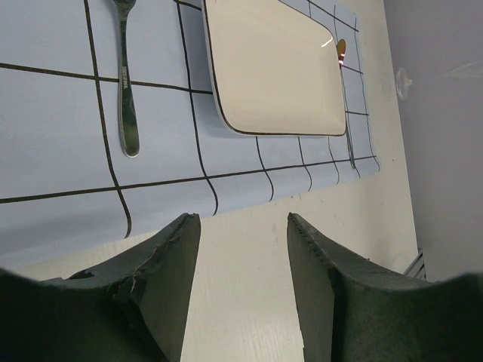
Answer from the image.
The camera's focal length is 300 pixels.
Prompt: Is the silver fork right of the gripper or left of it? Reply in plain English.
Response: My answer: left.

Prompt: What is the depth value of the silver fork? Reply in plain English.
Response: Around 22.3 centimeters.

